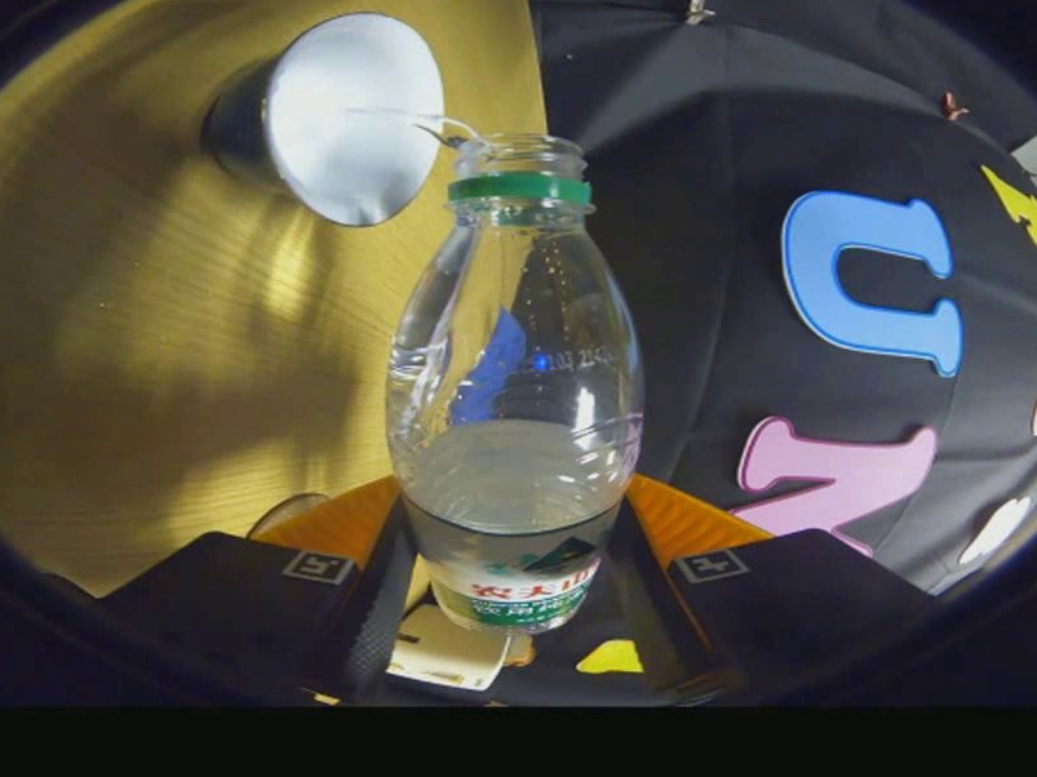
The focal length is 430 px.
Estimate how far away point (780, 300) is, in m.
0.54
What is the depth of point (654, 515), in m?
0.11
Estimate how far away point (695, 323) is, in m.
0.60
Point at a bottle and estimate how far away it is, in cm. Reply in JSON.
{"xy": [513, 404], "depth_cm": 9.1}
